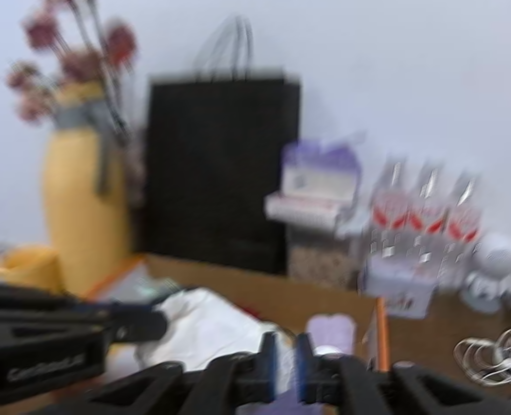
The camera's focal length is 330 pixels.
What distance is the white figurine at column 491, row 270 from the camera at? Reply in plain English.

That's 42.8 cm.

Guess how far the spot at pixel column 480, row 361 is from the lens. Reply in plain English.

It's about 31.8 cm away.

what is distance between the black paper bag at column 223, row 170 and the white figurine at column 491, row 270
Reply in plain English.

Roughly 45.9 cm.

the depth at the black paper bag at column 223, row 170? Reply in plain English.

About 49.6 cm.

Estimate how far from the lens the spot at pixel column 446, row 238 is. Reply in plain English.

Approximately 45.7 cm.

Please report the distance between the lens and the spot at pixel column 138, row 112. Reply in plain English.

The depth is 62.0 cm.

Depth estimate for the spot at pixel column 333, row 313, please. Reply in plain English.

The depth is 36.8 cm.

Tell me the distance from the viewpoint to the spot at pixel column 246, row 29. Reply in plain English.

It's roughly 52.0 cm from the lens.

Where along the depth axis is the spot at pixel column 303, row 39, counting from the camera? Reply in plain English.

It's about 50.1 cm away.

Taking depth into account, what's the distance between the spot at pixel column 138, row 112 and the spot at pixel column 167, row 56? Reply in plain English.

12.4 cm

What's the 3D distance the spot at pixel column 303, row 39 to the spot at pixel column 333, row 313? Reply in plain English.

Roughly 43.3 cm.

